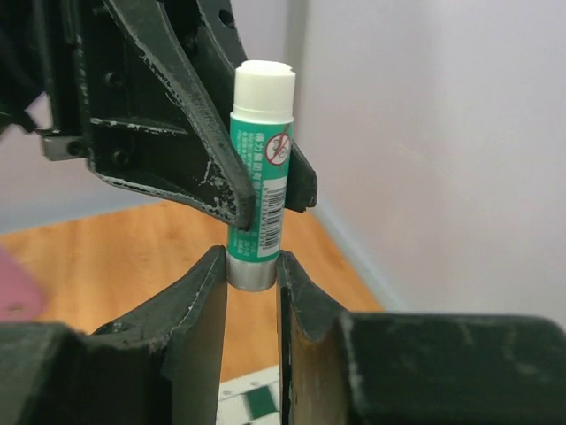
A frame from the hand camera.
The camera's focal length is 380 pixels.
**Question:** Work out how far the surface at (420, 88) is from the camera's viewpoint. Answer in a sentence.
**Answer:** The image puts the surface at (420, 88) at a depth of 48.8 cm.

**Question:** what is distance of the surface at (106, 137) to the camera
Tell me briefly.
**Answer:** The surface at (106, 137) is at a depth of 14.7 cm.

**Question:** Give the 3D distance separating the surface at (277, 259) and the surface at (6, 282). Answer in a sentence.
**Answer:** Between the surface at (277, 259) and the surface at (6, 282), the distance is 53.8 cm.

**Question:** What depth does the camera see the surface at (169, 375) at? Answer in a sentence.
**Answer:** From the viewpoint of this photo, the surface at (169, 375) is 6.3 cm away.

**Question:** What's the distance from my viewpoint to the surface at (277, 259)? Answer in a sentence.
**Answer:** Seen from the camera, the surface at (277, 259) lies at a depth of 13.5 cm.

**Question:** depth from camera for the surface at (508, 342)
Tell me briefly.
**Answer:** The surface at (508, 342) is at a depth of 3.3 cm.

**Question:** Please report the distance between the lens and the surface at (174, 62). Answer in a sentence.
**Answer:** Along the camera's viewing axis, the surface at (174, 62) is 12.1 cm out.

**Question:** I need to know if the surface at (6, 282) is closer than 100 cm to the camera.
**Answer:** Yes.

